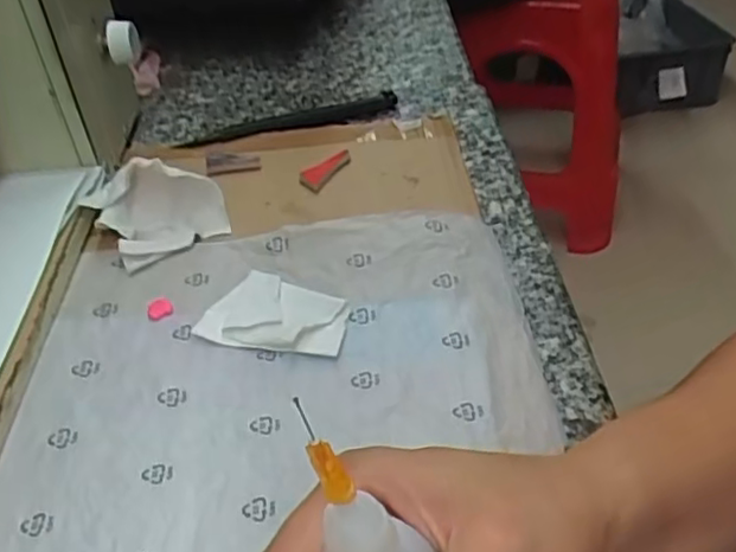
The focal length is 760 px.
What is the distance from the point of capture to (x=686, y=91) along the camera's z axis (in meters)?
2.052

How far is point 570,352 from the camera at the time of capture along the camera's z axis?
1.141ft

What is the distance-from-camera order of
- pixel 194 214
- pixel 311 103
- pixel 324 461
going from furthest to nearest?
pixel 311 103, pixel 194 214, pixel 324 461

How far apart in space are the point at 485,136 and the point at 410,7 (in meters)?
0.258

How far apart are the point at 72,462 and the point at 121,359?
0.187 feet

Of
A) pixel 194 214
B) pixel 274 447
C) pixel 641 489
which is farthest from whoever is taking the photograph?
pixel 194 214

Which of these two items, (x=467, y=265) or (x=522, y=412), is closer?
(x=522, y=412)

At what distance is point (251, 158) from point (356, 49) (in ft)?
0.694

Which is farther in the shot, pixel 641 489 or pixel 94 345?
pixel 94 345

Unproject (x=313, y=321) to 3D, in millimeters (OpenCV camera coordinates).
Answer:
(-25, 21, 347)

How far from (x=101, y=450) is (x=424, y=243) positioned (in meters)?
0.180

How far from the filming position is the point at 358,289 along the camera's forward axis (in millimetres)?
369

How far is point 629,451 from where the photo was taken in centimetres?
22.8

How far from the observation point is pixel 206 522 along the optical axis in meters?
0.280

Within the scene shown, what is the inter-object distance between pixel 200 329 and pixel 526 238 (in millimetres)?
181

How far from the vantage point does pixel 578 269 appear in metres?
1.668

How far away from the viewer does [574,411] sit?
1.055 feet

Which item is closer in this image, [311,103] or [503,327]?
[503,327]

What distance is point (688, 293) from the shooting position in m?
1.896

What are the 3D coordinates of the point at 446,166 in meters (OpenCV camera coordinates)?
(0.048, -0.067, 0.463)

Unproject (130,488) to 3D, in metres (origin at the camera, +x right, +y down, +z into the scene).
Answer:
(-0.092, 0.082, 0.294)

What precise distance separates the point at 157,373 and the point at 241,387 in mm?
40

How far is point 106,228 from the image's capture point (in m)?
0.411
